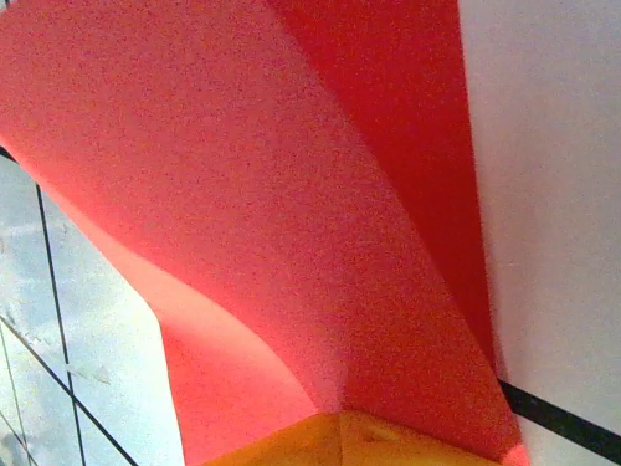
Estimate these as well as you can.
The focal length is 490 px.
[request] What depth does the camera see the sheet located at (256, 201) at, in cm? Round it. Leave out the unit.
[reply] 9
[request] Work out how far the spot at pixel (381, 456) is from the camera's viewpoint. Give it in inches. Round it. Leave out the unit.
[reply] 3
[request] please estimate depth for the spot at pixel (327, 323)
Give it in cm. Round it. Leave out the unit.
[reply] 9
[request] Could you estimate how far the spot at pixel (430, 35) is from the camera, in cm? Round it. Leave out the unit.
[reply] 6
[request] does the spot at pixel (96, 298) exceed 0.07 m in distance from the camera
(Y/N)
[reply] Y
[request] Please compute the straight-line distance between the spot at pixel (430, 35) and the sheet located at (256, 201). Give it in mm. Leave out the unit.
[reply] 42
